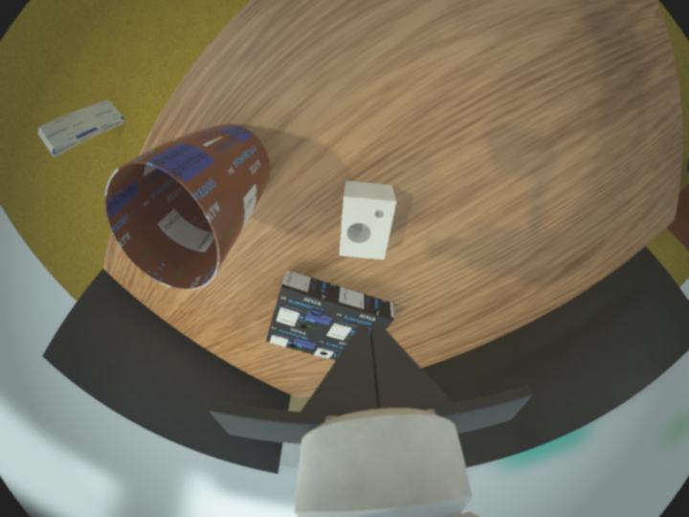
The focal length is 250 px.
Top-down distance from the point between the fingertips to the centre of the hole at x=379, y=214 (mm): 16
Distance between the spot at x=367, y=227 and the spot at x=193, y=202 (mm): 180
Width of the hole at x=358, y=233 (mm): 22
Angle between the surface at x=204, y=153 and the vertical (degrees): 1
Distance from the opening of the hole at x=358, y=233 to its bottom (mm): 23
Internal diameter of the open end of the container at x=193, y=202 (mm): 98
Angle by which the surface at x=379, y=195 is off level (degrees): 88
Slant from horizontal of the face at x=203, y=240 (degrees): 88
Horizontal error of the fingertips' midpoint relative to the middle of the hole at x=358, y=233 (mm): 11
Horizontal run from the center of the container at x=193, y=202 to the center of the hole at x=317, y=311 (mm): 193
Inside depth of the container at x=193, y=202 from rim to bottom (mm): 117
